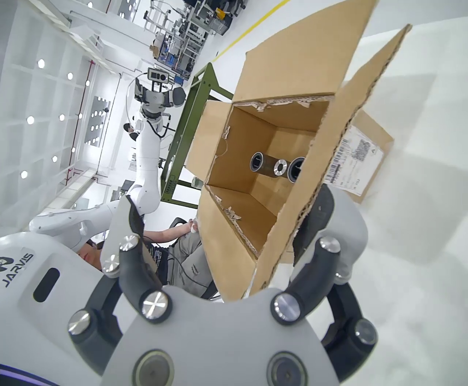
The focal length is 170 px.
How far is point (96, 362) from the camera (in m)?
0.050
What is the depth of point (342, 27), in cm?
18.4
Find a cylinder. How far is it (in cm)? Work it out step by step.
Position in the image: (294, 166)
Opposite edges: (290, 181), (298, 157)
Size in the image = √((298 - 290)² + (181 - 157)²) = 25 px
Actual size ≈ 4.7 cm
Distance from the camera = focal length · actual size / size in the image = 170 · 4.7 / 25 = 32.0 cm
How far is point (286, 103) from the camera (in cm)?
26.5
